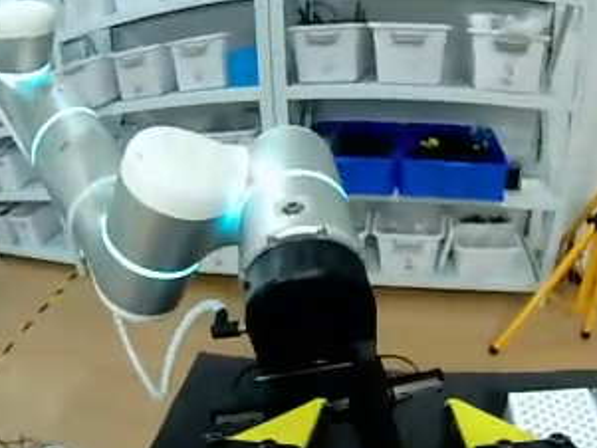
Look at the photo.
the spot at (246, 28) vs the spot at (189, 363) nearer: The spot at (189, 363)
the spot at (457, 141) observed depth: 177 centimeters
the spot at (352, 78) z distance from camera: 154 centimeters
